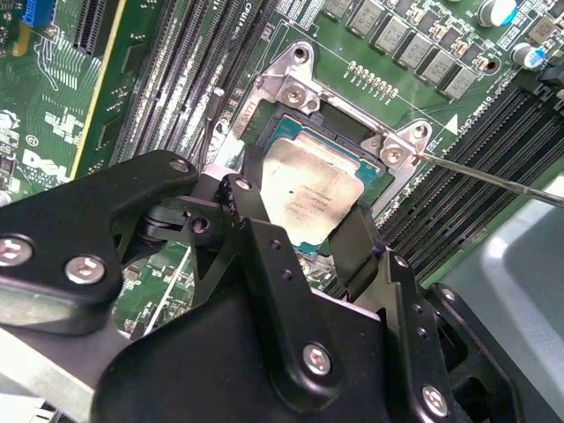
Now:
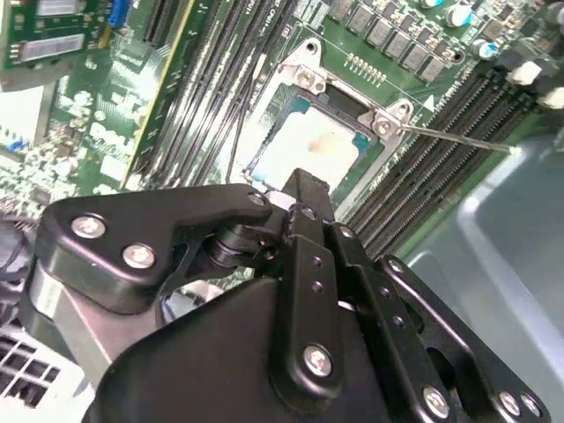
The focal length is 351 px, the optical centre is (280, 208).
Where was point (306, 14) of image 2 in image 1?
[293, 10]
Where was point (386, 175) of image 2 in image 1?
[395, 211]
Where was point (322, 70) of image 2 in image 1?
[315, 84]
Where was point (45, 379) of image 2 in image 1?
out of view
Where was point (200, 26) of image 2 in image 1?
[150, 27]
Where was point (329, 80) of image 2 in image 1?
[324, 97]
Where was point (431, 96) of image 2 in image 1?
[455, 116]
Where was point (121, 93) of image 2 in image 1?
[56, 113]
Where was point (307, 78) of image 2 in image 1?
[296, 94]
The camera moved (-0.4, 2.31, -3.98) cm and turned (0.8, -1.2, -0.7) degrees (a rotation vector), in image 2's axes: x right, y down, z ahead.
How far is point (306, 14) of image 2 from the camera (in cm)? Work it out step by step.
In image 1: (293, 10)
Lens distortion: small
Without the rotation = (293, 10) rotated by (-0.8, 1.2, 0.7) degrees = (303, 16)
Disparity in x = 303 - 306 = -3 px, too small to triangulate
Estimated depth ~ 16.0 cm
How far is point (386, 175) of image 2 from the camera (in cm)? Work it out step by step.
In image 1: (395, 211)
Lens distortion: small
Without the rotation = (395, 211) rotated by (-0.8, 1.2, 0.7) degrees = (403, 217)
Disparity in y = 217 - 175 = 42 px
Pixels from centre = 217 - 208 = 9 px
Depth = (focal length * move down - pixels from centre * move ahead) / disparity = (351 * 2.31 - 9 * (-3.98)) / 42 = (810.81 - (-35.82)) / 42 = 846.63 / 42 = 20.2 cm
